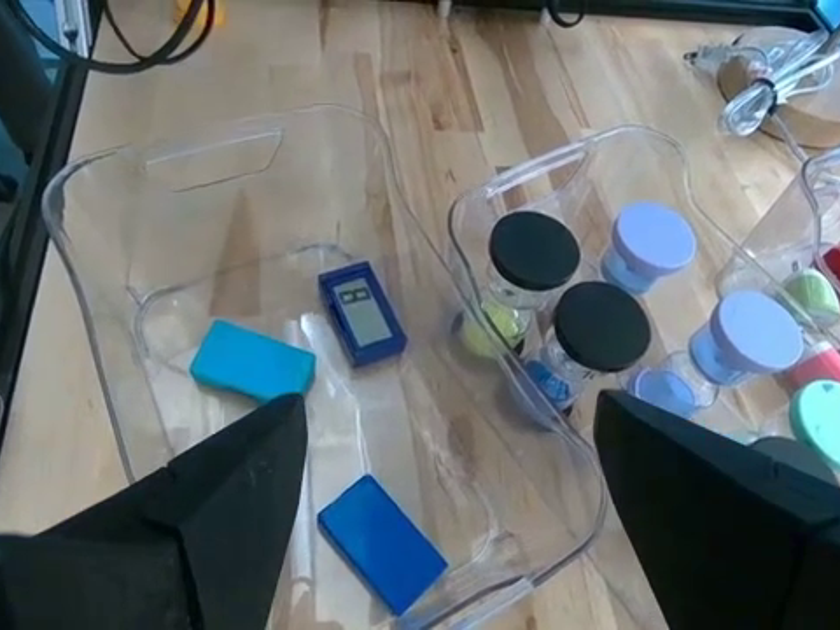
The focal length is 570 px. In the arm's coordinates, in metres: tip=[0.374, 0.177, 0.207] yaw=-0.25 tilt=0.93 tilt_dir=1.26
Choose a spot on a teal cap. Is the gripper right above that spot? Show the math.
Teal cap: at (839, 426)
Going straight down, the gripper lands at: (398, 570)
Gap right in the image: about 0.198 m
Gap up in the image: about 0.053 m
Image right, in the arm's axes = (cos(yaw), sin(yaw)) = (cos(-0.25), sin(-0.25)) = (0.969, -0.247)
Image up, in the arm's axes = (-sin(yaw), cos(yaw)) = (0.247, 0.969)
Move = gap right * image right + gap up * image up = 0.198 * (0.969, -0.247) + 0.053 * (0.247, 0.969) = (0.205, 0.002) m
New position = tip + move = (0.374, 0.177) + (0.205, 0.002) = (0.579, 0.179) m
Length of the move = sqrt(0.205^2 + 0.002^2) = 0.205 m
Lined up (within 0.02 m)? 0.205 >= 0.02, so no
